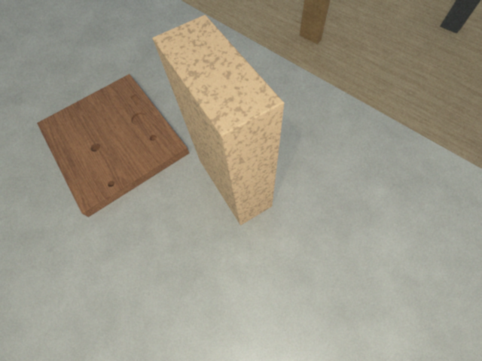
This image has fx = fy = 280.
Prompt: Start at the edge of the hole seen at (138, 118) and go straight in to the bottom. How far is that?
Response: Around 0.004 m.

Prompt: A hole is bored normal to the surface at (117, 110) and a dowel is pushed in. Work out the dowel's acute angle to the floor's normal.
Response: Around 0 deg.

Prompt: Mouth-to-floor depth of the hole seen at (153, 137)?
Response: Around 0.006 m.

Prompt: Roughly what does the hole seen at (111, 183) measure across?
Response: Around 0.009 m.

